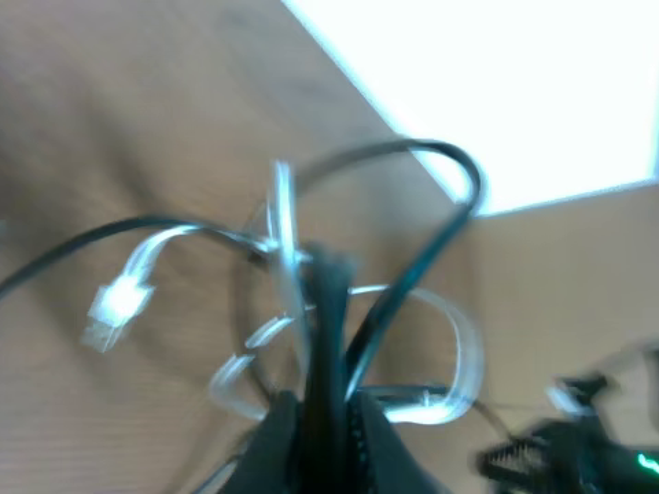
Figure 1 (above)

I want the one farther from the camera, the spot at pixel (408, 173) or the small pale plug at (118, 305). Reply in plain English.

That's the spot at pixel (408, 173).

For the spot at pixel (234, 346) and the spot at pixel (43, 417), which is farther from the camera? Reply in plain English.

I think the spot at pixel (234, 346).

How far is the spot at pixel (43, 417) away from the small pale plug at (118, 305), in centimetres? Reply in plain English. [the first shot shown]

My estimate is 6.4 cm.

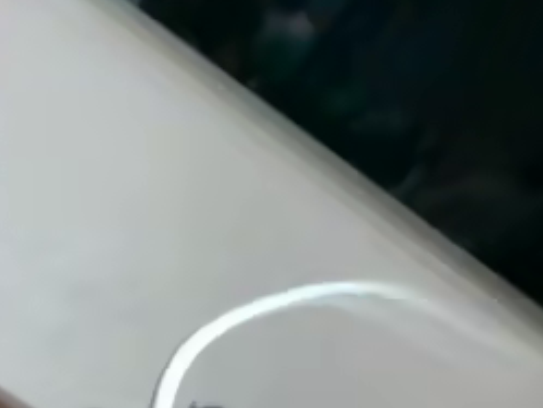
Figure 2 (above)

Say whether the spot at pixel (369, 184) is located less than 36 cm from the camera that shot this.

no

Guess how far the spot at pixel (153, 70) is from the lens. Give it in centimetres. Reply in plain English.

About 60.0 cm from the camera.

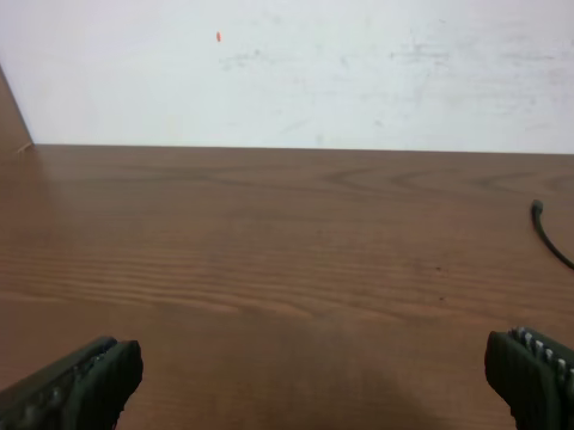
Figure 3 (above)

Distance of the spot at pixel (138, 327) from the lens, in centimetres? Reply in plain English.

32.2 cm, roughly.

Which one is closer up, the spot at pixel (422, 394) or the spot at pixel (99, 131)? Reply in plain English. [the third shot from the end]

The spot at pixel (99, 131) sits closer.

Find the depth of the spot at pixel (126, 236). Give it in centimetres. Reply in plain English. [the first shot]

It's roughly 24.8 cm from the lens.

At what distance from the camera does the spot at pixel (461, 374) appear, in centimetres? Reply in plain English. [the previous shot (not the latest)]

70.6 cm or so.

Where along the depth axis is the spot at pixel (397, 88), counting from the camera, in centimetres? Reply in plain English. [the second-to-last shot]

Maybe 64.1 cm.

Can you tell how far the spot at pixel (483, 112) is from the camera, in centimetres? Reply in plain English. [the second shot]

That's 65.4 cm.

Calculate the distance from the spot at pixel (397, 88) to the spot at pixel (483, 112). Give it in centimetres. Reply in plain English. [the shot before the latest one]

Somewhere around 7.8 cm.

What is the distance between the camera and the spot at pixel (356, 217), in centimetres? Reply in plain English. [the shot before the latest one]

Roughly 65.2 cm from the viewpoint.

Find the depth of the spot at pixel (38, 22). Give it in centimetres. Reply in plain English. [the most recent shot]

Estimated at 57.5 cm.

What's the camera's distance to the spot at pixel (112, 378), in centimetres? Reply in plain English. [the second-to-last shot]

I'd say 67.8 cm.

